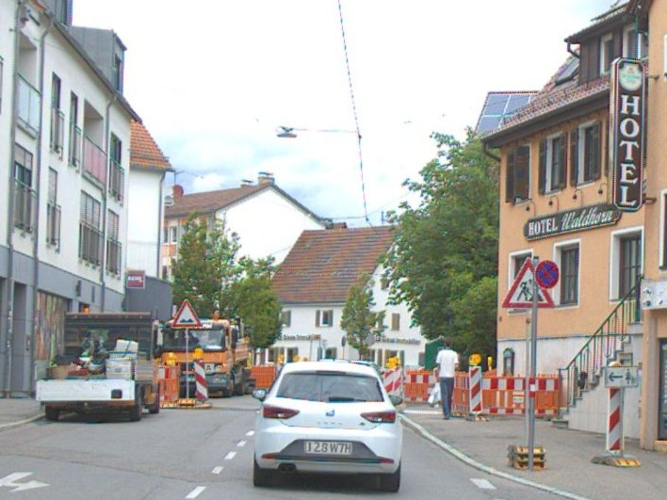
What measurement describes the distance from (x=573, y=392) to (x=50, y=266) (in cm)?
1785

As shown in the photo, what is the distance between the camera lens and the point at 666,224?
27.2 metres

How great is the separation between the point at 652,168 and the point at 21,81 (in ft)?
67.7

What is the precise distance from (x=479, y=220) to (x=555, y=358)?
16.9 m

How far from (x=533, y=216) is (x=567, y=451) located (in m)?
13.9

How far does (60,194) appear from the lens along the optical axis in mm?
48547

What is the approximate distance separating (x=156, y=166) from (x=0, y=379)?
36595 mm

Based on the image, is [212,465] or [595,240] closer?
[212,465]

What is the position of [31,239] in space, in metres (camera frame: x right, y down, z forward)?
(-8.69, -0.27, 44.46)

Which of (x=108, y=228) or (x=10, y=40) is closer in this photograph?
(x=10, y=40)

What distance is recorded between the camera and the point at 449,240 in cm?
5460

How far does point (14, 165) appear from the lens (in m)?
42.2

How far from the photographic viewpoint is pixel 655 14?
91.7ft

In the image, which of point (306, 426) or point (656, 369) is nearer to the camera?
point (306, 426)

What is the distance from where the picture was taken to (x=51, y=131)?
46908mm

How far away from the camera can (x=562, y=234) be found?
124 ft

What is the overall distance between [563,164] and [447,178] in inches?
596

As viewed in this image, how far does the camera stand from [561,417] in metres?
36.8

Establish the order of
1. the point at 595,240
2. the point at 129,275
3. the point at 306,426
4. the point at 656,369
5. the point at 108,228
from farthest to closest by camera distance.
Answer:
the point at 129,275
the point at 108,228
the point at 595,240
the point at 656,369
the point at 306,426

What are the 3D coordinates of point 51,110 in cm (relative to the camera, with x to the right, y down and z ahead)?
(-851, -398, 4684)

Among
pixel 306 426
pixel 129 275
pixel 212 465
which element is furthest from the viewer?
pixel 129 275

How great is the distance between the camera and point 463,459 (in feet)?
81.5

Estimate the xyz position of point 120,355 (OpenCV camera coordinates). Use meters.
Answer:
(-4.59, 2.18, 33.07)
